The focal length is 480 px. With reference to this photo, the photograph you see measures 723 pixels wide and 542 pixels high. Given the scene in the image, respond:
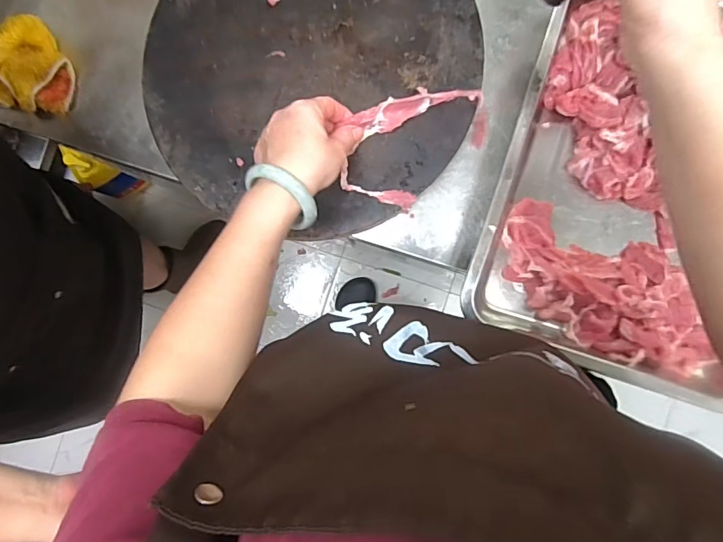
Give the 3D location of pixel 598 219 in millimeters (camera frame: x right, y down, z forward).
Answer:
(226, -51, 495)

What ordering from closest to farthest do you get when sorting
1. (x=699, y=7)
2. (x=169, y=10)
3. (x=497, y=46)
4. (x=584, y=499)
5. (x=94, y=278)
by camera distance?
(x=584, y=499), (x=699, y=7), (x=169, y=10), (x=497, y=46), (x=94, y=278)

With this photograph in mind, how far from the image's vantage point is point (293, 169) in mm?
371

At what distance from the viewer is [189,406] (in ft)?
1.04

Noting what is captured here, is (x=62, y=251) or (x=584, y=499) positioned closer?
(x=584, y=499)

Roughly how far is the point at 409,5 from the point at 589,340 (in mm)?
357

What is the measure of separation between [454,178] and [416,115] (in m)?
0.08

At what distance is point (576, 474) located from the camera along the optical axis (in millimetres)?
189

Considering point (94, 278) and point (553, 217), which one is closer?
point (553, 217)

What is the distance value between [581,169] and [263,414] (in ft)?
1.26

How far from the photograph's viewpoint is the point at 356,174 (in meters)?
0.46

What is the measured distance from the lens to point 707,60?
0.952 ft

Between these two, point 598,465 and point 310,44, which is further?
point 310,44

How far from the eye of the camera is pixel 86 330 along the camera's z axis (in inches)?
23.47

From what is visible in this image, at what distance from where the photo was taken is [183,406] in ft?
1.03

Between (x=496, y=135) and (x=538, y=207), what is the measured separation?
0.08m

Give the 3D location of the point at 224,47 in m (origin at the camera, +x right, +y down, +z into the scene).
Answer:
(-0.135, -0.220, 0.458)

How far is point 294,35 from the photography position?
461mm

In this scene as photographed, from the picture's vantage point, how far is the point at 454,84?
0.46m

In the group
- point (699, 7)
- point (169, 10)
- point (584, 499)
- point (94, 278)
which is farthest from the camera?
point (94, 278)

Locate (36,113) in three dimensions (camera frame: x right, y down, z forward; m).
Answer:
(-0.357, -0.173, 0.490)

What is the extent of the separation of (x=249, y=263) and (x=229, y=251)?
1.8 cm

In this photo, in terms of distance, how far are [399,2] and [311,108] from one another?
0.506ft
